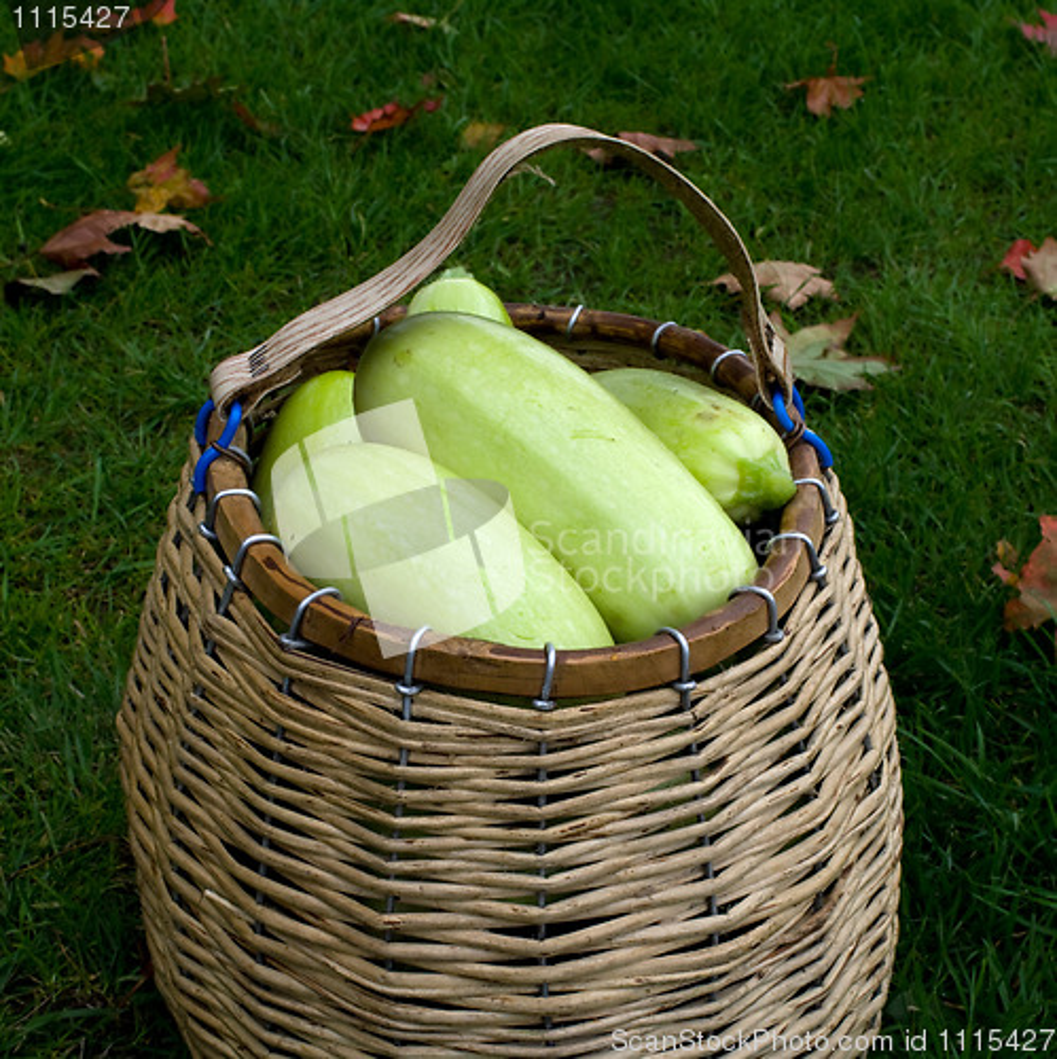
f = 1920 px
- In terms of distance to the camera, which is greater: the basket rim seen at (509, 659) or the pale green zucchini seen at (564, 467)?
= pale green zucchini
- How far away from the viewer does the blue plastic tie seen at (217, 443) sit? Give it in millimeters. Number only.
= 1008
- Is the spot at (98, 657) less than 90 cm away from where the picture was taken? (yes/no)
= no
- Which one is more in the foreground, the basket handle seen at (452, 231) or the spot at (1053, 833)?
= basket handle seen at (452, 231)
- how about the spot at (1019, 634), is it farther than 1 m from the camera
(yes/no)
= yes
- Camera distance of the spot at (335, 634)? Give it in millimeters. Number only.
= 884
